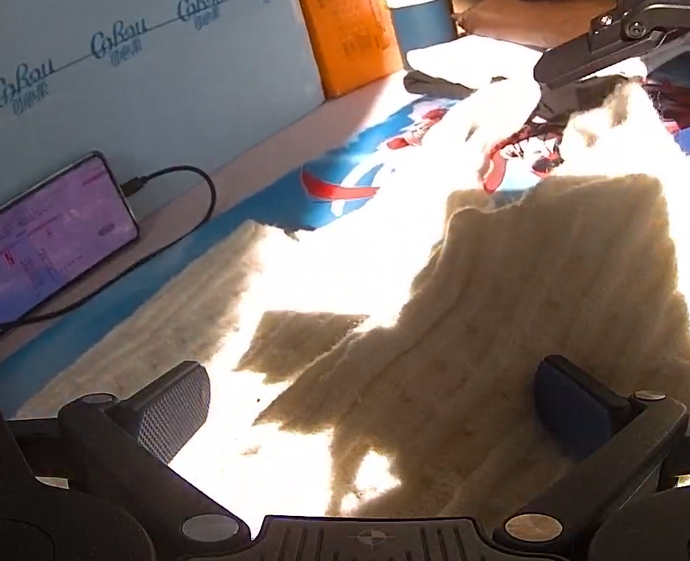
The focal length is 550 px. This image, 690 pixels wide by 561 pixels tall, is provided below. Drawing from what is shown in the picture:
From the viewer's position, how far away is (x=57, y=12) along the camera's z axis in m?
0.32

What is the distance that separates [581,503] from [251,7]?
1.586 ft

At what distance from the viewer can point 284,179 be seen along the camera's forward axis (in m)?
0.39

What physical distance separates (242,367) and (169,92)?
0.960 feet

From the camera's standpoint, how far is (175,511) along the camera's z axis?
2.72 inches

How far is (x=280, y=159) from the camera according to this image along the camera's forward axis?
1.431 feet

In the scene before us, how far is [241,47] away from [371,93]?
0.480 ft

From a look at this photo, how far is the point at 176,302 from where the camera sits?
9.55 inches

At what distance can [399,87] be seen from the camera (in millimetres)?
521

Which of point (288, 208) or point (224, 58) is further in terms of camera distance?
point (224, 58)

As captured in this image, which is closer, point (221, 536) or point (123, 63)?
point (221, 536)

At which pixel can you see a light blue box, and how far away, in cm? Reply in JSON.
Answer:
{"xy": [24, 79], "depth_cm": 30.9}

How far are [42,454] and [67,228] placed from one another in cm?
29.3

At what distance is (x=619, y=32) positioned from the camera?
16.3 centimetres

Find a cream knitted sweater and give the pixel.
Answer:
(490, 271)

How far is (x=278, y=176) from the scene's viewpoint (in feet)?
1.33

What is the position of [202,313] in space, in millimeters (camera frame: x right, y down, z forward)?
(-62, 15, 237)

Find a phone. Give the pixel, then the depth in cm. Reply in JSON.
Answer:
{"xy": [27, 253], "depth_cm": 32.0}

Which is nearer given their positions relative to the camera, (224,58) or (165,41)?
(165,41)

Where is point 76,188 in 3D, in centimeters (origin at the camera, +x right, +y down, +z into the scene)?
(-18.3, -5.9, 34.0)
